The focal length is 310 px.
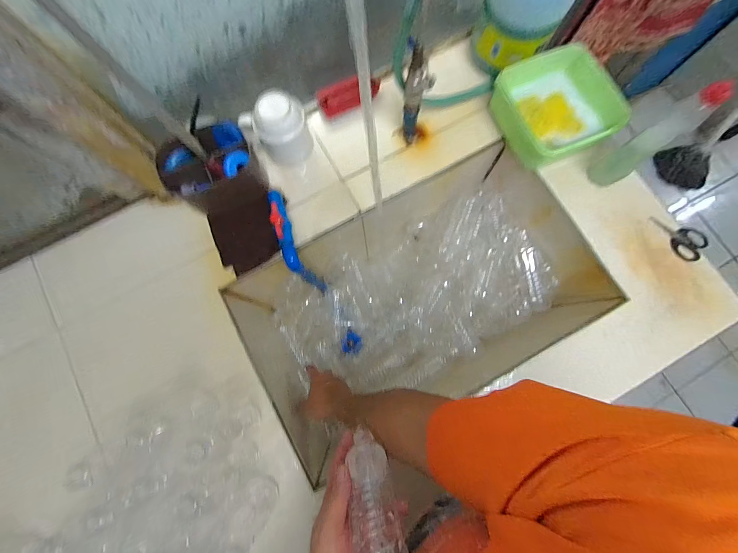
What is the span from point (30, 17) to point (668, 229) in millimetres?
1022

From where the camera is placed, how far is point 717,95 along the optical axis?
0.431 m

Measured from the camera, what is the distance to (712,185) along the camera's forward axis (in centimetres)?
168.9

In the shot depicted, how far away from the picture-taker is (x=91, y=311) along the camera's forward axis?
0.590 meters

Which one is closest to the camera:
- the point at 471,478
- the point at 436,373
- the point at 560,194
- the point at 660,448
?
the point at 660,448

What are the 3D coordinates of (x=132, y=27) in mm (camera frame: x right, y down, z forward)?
(-301, -317, 400)

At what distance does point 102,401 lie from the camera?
559 mm

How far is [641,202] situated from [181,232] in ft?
3.014

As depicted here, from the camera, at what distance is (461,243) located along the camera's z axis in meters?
0.805

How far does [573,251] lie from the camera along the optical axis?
0.655 meters

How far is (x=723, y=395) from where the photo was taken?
4.749ft

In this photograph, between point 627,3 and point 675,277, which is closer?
point 675,277

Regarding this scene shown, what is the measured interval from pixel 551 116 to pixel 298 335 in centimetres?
75.1

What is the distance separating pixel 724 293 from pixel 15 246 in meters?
1.344

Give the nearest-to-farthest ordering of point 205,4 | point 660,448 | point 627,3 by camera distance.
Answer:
point 660,448
point 205,4
point 627,3

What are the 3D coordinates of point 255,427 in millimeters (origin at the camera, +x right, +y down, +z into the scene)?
(-196, 261, 544)

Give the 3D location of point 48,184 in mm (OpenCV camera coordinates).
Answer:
(-542, -156, 532)

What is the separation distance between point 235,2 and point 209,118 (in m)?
0.176

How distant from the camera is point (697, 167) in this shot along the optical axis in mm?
1678

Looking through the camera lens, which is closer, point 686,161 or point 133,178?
point 133,178

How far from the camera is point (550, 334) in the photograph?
0.711 metres

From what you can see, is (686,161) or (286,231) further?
(686,161)

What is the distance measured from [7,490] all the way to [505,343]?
1.091 m
